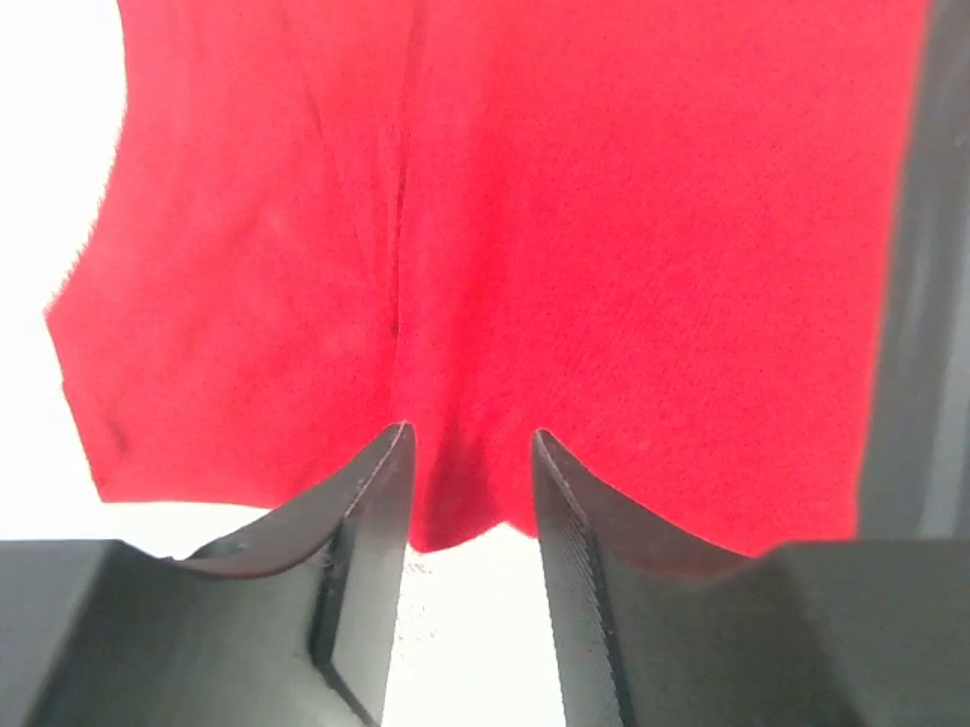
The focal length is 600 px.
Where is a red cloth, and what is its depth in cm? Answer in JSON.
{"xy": [479, 220], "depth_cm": 20.1}
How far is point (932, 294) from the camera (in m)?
0.24
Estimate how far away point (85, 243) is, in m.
0.19
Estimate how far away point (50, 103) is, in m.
0.19
